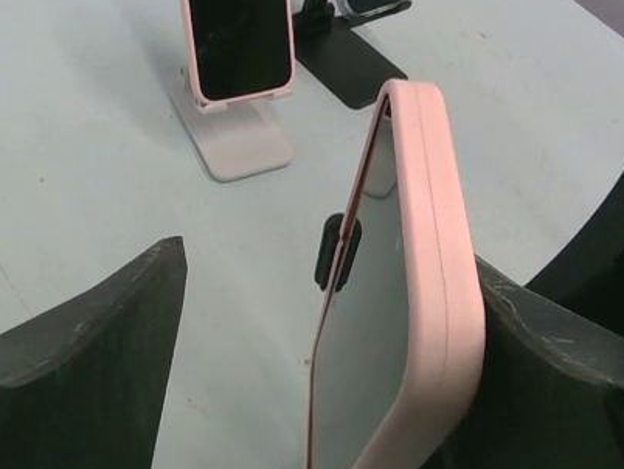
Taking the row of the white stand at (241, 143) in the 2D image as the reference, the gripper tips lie below it.
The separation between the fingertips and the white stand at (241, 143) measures 0.314 m.
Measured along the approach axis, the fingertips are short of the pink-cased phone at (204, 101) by 0.211 m.
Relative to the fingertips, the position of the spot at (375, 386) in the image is lower.
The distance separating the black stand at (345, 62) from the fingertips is 0.412 m.
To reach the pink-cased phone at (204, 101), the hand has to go left.
